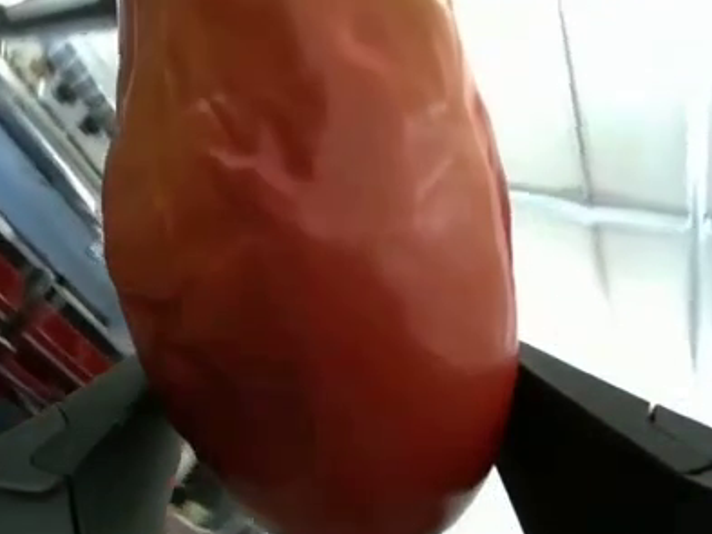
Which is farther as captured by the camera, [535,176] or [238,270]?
[535,176]

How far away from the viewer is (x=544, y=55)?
2151mm

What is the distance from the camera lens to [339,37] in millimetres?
67

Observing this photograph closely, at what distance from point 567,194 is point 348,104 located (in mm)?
2660

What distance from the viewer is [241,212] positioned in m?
0.068

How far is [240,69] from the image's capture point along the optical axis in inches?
2.64

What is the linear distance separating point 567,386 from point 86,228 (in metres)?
5.400

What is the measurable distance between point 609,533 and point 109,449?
59mm

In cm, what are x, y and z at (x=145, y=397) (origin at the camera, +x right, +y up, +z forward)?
(-2.9, -1.8, 7.7)

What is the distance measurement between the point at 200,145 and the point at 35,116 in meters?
5.081

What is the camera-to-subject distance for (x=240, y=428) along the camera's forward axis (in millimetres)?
77

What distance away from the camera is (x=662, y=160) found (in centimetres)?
219.4

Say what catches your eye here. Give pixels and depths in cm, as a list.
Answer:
- red-orange mango [305,212]: 6.8 cm

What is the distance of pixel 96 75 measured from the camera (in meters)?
3.874

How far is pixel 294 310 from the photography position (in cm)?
7.1

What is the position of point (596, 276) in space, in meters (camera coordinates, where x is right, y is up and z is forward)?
(1.065, -0.039, 2.818)

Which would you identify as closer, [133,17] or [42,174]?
[133,17]

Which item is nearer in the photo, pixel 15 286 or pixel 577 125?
pixel 577 125
